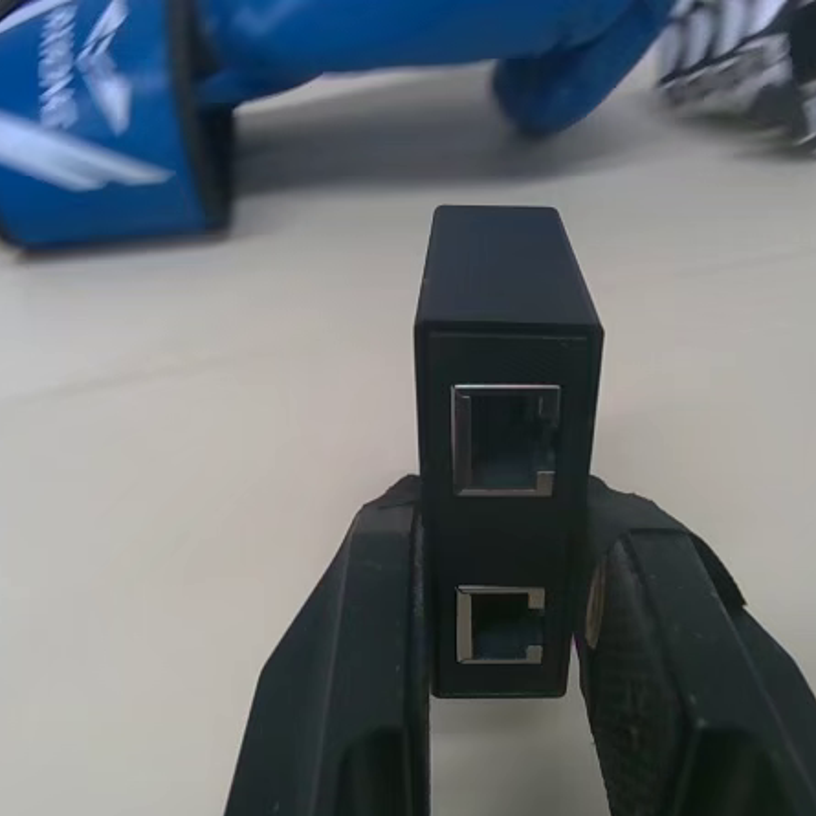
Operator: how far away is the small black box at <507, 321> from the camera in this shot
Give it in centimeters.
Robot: It's 7.4 centimeters away.
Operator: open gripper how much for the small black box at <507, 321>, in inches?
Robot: My estimate is 0.7 inches.
